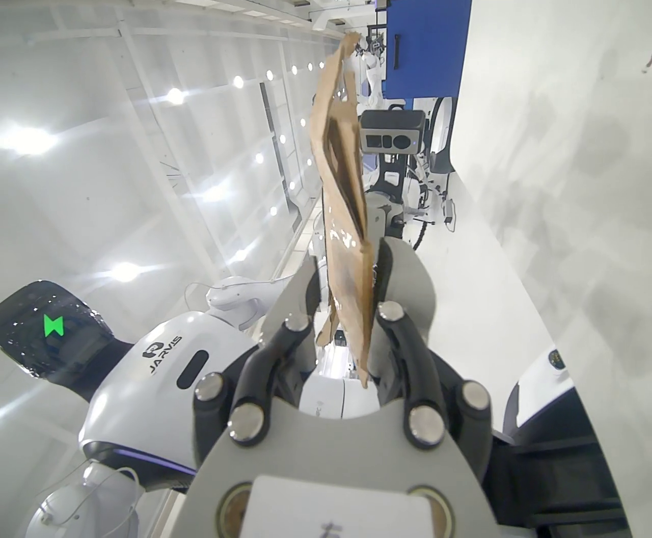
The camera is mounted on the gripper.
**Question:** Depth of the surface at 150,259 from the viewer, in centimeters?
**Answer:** 381.6 centimeters.

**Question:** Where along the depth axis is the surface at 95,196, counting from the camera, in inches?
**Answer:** 124.0 inches.

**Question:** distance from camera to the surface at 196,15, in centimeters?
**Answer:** 416.0 centimeters.

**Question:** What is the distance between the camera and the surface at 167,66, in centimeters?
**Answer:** 390.4 centimeters.

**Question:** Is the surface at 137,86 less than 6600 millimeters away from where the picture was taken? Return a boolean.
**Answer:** True

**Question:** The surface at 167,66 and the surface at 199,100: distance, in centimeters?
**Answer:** 67.8 centimeters.

